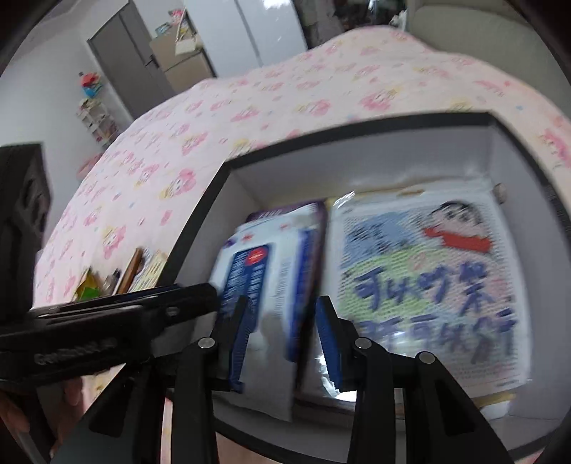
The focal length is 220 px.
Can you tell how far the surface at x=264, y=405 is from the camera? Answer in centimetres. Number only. 11.4
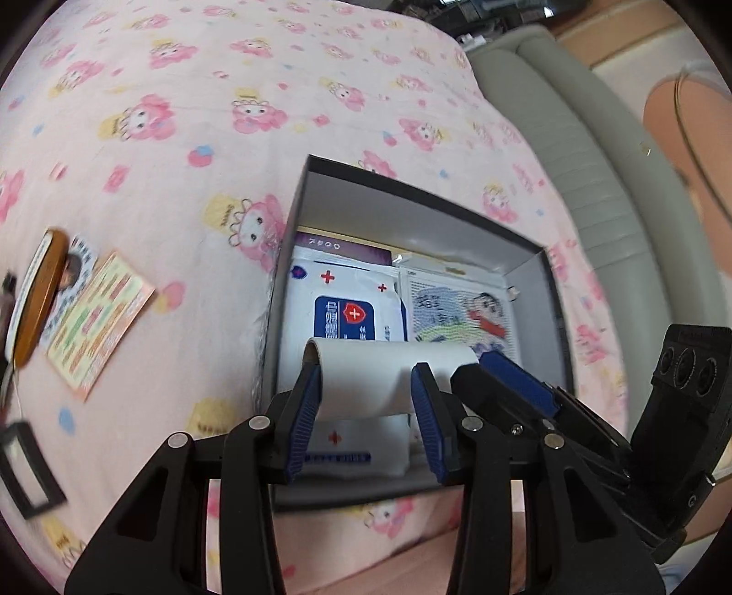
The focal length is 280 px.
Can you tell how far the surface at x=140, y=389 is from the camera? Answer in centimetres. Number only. 14.5
